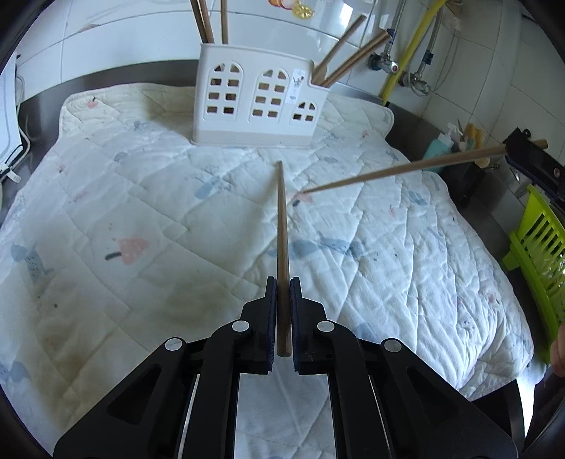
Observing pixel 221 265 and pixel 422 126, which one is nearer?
pixel 221 265

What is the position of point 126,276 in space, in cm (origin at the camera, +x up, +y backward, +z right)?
(-3.4, -12.2, -11.2)

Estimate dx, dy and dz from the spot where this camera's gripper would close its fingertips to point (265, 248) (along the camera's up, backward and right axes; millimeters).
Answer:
(18, -43, -15)

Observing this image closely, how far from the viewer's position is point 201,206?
18.8 cm

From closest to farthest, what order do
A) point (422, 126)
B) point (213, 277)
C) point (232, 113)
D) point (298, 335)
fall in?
point (298, 335) → point (213, 277) → point (232, 113) → point (422, 126)

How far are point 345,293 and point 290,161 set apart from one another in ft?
0.64

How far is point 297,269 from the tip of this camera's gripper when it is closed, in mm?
38

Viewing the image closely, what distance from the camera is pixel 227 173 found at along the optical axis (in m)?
0.23

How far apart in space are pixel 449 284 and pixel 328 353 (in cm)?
22.0

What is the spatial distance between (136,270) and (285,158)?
9.29 inches

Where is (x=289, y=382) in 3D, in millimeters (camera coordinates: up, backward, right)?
(-92, -106, 3)

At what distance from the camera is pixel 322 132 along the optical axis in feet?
1.38

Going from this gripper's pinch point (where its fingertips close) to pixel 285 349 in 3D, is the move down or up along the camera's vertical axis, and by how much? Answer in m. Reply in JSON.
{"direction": "down", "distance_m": 0.022}

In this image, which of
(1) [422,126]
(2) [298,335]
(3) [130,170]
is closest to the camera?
(2) [298,335]

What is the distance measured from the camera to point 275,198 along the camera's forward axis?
0.22 meters

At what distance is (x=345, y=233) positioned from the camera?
8.30 inches

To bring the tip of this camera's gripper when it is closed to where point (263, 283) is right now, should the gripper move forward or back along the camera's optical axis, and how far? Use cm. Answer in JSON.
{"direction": "forward", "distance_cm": 2.1}

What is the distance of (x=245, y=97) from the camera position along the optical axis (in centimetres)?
24.3

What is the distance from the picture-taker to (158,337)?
0.340 feet

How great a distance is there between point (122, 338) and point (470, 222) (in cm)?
59.1

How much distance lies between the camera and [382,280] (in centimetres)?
17.9

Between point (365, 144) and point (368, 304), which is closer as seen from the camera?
point (368, 304)

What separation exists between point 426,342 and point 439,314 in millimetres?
41

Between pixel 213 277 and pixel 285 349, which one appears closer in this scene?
pixel 285 349

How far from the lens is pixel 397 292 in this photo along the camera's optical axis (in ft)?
0.56

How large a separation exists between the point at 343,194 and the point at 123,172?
0.27 m

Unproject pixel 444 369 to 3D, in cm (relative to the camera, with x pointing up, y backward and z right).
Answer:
(-12.2, -11.9, 13.7)
